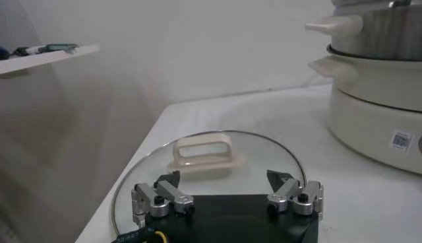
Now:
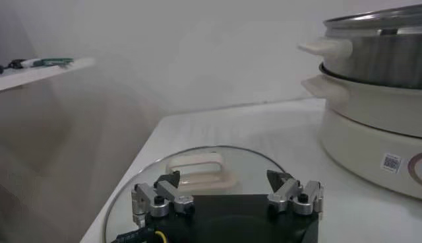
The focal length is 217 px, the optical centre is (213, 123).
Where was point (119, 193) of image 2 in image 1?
[125, 178]
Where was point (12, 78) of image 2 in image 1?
[18, 61]
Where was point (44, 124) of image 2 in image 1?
[49, 113]
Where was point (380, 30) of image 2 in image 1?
[392, 2]
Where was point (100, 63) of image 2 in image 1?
[104, 51]
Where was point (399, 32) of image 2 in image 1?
[412, 3]
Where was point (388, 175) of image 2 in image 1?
[397, 154]
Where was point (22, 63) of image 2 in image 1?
[27, 50]
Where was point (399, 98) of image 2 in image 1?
[410, 72]
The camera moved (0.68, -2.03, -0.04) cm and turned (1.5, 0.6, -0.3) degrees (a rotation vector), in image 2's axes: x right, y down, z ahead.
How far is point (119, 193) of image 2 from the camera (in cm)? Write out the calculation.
Match in image 1: (125, 178)
Lens distortion: small
With the camera's turn undone = (125, 178) rotated by (-1.5, -0.6, 0.3) degrees = (121, 184)
Shift in y = 184 − 193 = -9 px, too small to triangulate
Estimated depth ≈ 36.8 cm
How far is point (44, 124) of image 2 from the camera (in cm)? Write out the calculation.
Match in image 1: (49, 113)
Lens distortion: small
With the camera's turn undone = (49, 113) rotated by (-1.5, -0.6, 0.3) degrees = (46, 118)
Shift in y = 118 − 124 = -6 px, too small to triangulate
Estimated depth ≈ 71.3 cm
